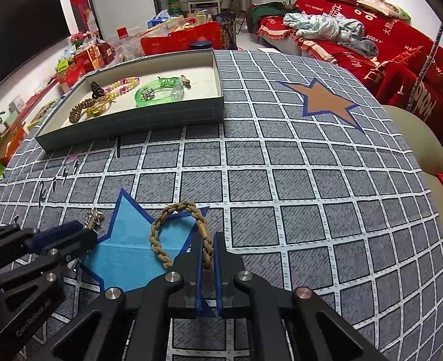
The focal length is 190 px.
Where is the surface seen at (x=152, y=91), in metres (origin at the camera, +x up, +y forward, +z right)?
(0.138, 0.263, -0.103)

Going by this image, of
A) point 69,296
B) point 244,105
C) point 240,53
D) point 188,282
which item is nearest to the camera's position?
point 188,282

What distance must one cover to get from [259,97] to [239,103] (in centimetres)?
3.7

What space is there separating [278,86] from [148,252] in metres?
0.305

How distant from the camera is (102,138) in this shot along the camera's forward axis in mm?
219

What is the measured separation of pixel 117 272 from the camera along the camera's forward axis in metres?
0.125

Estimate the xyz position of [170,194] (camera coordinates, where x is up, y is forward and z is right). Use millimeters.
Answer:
(-12, 168, -45)

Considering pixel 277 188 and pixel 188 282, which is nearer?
pixel 188 282

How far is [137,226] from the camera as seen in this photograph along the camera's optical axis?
0.491 ft

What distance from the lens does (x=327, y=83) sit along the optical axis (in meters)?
0.310

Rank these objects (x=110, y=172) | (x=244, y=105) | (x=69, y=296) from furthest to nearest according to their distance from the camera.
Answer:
(x=244, y=105) > (x=110, y=172) > (x=69, y=296)

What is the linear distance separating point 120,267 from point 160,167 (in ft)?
0.339

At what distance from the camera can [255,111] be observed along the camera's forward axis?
0.240m

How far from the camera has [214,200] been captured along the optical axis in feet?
0.540

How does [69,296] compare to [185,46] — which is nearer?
[69,296]

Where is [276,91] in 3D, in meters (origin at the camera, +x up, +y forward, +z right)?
(0.140, 0.275, 0.089)

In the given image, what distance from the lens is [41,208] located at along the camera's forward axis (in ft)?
0.515

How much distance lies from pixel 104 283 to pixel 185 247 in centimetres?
7.7

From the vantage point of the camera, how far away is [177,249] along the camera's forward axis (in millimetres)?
139

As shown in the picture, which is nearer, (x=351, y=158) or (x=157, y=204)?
(x=157, y=204)

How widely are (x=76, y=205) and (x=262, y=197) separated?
0.188 meters

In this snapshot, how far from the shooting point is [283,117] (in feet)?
0.771

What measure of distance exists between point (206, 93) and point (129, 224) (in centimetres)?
21.2
